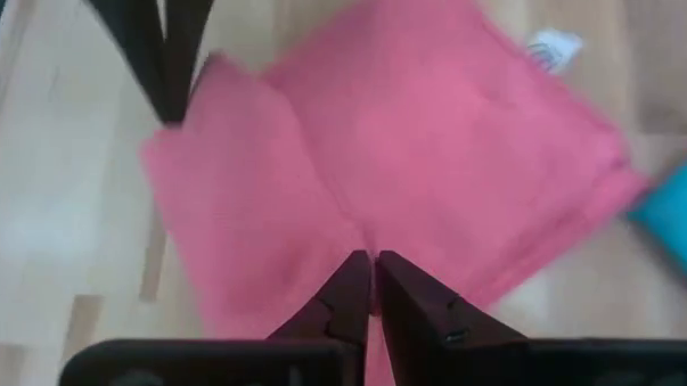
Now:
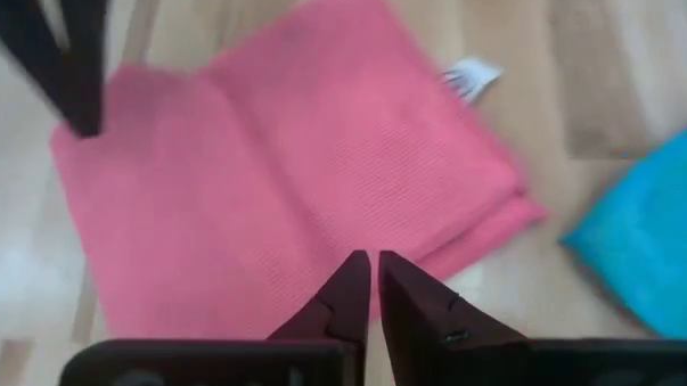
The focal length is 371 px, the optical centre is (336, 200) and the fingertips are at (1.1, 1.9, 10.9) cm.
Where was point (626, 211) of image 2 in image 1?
out of view
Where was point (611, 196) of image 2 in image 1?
[681, 173]
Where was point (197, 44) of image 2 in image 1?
[259, 42]
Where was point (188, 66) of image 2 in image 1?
[250, 63]
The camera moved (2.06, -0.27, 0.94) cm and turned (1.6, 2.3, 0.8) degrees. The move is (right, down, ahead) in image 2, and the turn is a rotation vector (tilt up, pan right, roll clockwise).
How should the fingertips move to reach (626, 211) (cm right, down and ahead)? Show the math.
Match in image 1: out of view, so can't triangulate
Estimated depth: about 15.2 cm
Right of the camera = (x - centre x) * depth / focal length = (626 - 336) * 15.2 / 371 = 11.9 cm
Down from the camera = (y - centre y) * depth / focal length = (211 - 200) * 15.2 / 371 = 0.5 cm
Offset = (right, down, depth) - fingertips = (11.9, 0.5, 15.2) - (1.1, 1.9, 10.9) = (10.8, -1.4, 4.3) cm
Between the fingers? no
